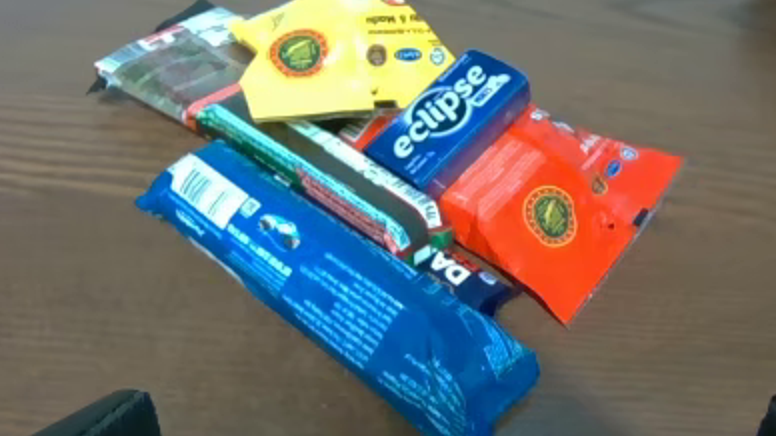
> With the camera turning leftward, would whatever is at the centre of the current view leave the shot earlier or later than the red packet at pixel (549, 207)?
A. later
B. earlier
A
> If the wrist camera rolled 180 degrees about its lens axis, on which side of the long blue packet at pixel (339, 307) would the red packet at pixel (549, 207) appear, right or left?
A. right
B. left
B
